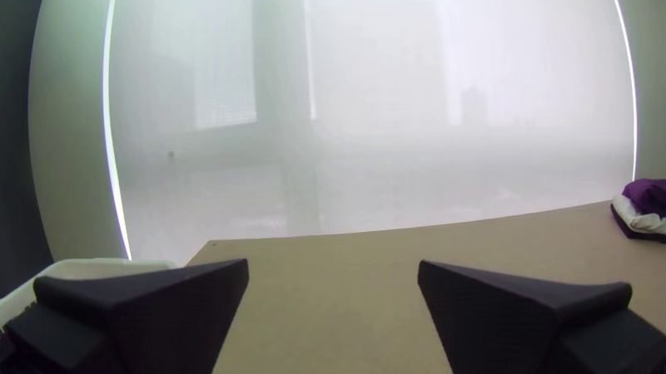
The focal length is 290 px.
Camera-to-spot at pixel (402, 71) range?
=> Around 0.620 m
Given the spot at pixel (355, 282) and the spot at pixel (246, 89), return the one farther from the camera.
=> The spot at pixel (246, 89)
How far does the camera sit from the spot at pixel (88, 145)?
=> Around 0.648 m
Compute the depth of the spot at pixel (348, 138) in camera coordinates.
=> Around 0.653 m
